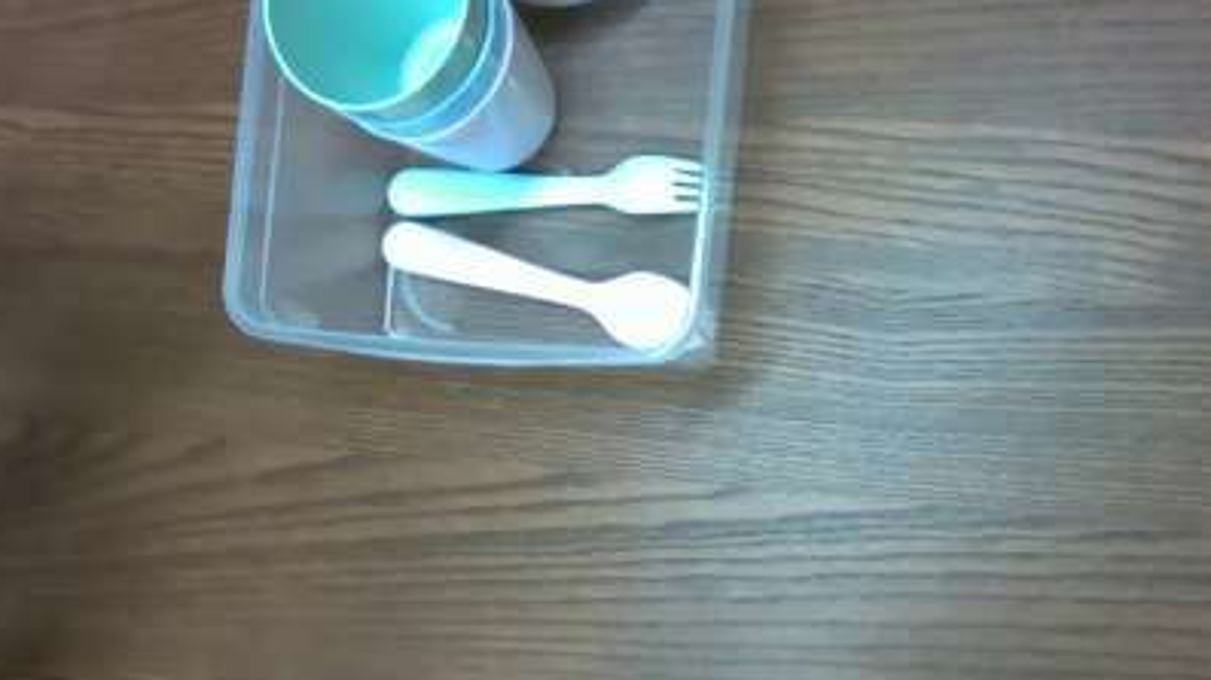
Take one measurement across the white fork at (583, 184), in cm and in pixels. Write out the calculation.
Actual size ≈ 14.6 cm
Endpoints: (388, 188), (702, 183)
Apparent size = √((702 - 388)² + (188 - 183)²) = 314 px
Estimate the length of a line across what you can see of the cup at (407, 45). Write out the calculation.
Actual size ≈ 9.2 cm
Endpoints: (269, 45), (529, 45)
Apparent size = 529 - 269 = 260 px
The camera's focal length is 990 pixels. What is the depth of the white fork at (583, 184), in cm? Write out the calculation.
Depth = focal length × actual size / apparent size = 990 × 14.6 / 314 = 46.0 cm
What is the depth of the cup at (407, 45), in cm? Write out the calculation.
Depth = focal length × actual size / apparent size = 990 × 9.2 / 260 = 35.0 cm
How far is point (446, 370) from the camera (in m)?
0.46
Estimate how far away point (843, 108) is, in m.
0.43
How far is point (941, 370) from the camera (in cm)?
41.6
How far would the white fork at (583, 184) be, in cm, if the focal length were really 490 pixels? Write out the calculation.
Depth = focal length × actual size / apparent size = 490 × 14.6 / 314 = 22.8 cm
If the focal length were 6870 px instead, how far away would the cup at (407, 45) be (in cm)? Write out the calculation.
Depth = focal length × actual size / apparent size = 6870 × 9.2 / 260 = 243.1 cm
